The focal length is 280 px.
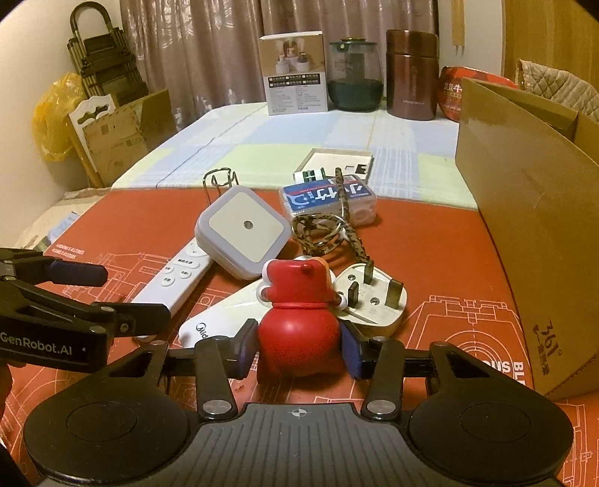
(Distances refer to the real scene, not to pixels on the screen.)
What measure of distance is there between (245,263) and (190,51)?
1686 mm

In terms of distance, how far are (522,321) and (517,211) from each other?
3.27 inches

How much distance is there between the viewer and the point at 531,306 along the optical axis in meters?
0.143

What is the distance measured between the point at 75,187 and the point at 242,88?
3.692 feet

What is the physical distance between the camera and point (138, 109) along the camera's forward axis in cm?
87.2

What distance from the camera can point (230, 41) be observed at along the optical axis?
1160 mm

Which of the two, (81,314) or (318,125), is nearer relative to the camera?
(81,314)

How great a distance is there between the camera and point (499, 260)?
0.205 metres

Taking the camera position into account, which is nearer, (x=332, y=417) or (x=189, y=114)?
(x=332, y=417)

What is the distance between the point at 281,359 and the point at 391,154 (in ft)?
1.117

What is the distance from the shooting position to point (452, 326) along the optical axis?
0.555 ft

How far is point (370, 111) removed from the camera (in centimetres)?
52.8

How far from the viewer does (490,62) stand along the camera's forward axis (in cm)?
46.5

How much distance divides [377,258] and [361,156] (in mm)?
199

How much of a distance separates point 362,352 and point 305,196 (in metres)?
0.178

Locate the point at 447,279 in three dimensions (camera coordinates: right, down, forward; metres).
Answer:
(0.117, 0.015, 0.200)

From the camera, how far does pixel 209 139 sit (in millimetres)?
488

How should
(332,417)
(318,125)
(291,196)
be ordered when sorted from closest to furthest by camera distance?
1. (332,417)
2. (291,196)
3. (318,125)

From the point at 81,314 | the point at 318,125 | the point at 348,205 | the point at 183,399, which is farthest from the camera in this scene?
the point at 318,125

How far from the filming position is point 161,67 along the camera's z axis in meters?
1.317

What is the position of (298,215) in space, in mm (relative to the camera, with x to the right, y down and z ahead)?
(0, -36, 224)

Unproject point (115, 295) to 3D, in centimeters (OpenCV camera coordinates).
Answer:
(-17.2, 3.3, 22.3)

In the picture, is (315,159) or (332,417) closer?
(332,417)
